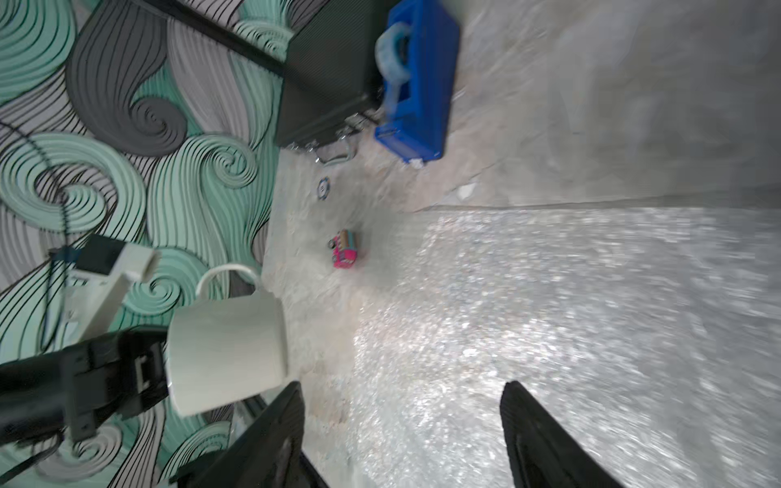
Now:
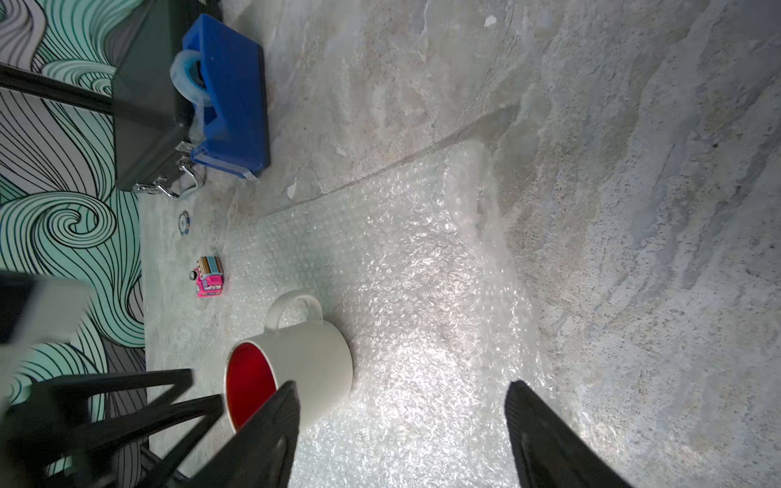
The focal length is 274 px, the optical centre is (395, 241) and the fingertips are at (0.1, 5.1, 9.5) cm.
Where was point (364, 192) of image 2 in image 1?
[589, 221]
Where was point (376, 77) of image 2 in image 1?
[642, 85]
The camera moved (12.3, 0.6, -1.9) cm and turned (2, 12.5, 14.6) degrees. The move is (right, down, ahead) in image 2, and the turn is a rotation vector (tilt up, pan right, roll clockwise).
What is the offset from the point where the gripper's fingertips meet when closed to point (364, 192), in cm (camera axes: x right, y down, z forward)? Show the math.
Same point in image 1: (589, 221)
Lens distortion: small
Without the rotation = (589, 221) rotated by (-2, -12.5, -14.6) degrees = (502, 197)
Shift in x = 502 − 364 = 138 px
Pixels from centre = 502 − 395 = 107 px
Depth = (focal length × move right − pixels from centre × move ahead) / shift = (274 × 12.3 − 107 × (-1.9)) / 138 = (3370.2 − (-203.3)) / 138 = 3573.5 / 138 = 25.9 cm
Right of the camera ≈ -3.0 cm
Down from the camera ≈ -4.3 cm
Offset = (right, down, depth) − fingertips = (-3.0, -4.3, 25.9) − (0.1, 5.1, 9.5) = (-3.1, -9.4, 16.4) cm
Between the fingers? no
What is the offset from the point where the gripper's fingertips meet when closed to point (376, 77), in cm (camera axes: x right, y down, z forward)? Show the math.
Same point in image 1: (642, 85)
Lens distortion: small
Without the rotation = (642, 85) rotated by (-2, -12.5, -14.6) degrees = (511, 75)
Shift in x = 511 − 376 = 135 px
Pixels from centre = 511 − 395 = 116 px
Depth = (focal length × move right − pixels from centre × move ahead) / shift = (274 × 12.3 − 116 × (-1.9)) / 135 = (3370.2 − (-220.4)) / 135 = 3590.6 / 135 = 26.6 cm
Right of the camera ≈ -1.8 cm
Down from the camera ≈ -14.9 cm
Offset = (right, down, depth) − fingertips = (-1.8, -14.9, 26.6) − (0.1, 5.1, 9.5) = (-1.9, -20.0, 17.1) cm
Between the fingers? no
